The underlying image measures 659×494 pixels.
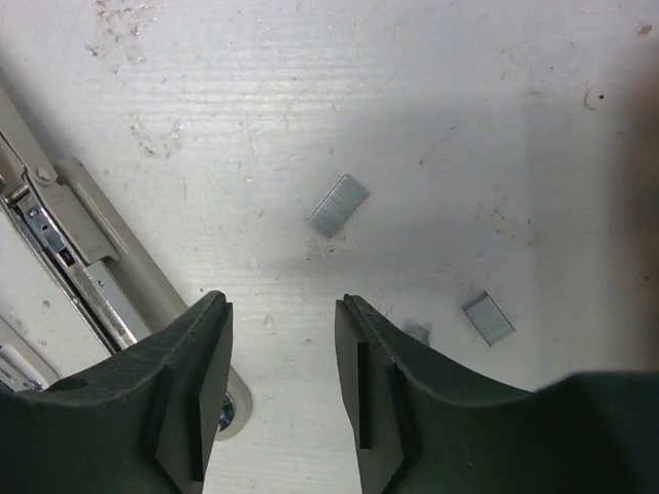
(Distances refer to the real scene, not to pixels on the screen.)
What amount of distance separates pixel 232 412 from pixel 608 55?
21.8cm

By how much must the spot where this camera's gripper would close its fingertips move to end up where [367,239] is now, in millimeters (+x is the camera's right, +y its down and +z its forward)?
(32, -21, 49)

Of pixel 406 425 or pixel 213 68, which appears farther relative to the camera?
pixel 213 68

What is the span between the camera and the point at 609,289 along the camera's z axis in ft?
0.653

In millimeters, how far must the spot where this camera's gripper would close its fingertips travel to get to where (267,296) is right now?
59

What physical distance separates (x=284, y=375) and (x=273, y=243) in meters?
0.066

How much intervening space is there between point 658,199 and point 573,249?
3.6 centimetres

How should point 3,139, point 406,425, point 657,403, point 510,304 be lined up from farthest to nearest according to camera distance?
1. point 510,304
2. point 3,139
3. point 406,425
4. point 657,403

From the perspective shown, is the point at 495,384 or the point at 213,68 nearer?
the point at 495,384

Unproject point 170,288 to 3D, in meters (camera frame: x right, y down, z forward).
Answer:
(-0.075, 0.020, 0.205)

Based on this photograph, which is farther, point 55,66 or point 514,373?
point 514,373

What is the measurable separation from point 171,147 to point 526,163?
149 millimetres

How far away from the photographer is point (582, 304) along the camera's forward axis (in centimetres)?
20.1

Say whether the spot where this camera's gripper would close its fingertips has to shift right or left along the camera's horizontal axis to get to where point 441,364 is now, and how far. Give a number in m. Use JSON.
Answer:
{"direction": "right", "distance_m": 0.037}

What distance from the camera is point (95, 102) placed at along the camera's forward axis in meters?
0.186

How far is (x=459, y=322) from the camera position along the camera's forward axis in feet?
0.675

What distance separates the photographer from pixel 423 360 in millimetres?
89

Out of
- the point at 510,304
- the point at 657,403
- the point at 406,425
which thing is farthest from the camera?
the point at 510,304

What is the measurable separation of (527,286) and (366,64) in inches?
4.58

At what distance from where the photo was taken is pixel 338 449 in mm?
225

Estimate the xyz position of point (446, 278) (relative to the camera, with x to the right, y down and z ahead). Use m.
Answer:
(0.051, 0.014, 0.201)

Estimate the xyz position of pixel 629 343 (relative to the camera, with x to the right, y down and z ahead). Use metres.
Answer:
(0.130, 0.042, 0.205)

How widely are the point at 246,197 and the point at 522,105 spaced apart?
0.118 metres

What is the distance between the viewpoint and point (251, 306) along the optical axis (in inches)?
8.17

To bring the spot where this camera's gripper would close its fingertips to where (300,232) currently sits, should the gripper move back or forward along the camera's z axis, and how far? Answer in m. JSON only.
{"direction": "forward", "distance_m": 0.049}

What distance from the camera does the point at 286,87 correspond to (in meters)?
0.182

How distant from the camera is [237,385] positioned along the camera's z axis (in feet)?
0.703
